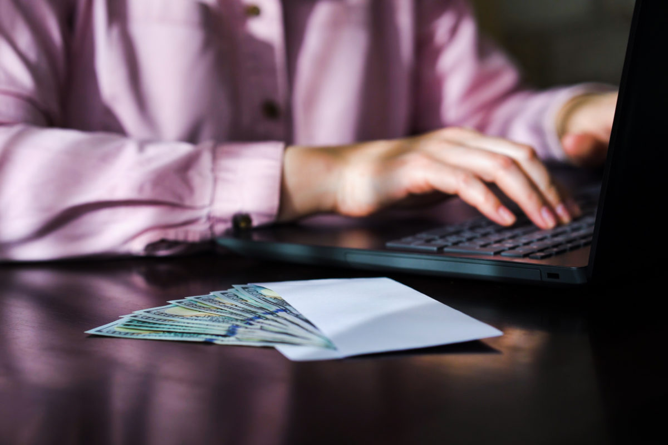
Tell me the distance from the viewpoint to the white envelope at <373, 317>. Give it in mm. 483 mm
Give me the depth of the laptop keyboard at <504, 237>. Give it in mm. 644 mm
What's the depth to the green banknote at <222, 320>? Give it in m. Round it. 0.50 m
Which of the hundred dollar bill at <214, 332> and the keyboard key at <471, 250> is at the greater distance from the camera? the keyboard key
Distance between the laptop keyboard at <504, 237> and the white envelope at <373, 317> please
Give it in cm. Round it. 19 cm
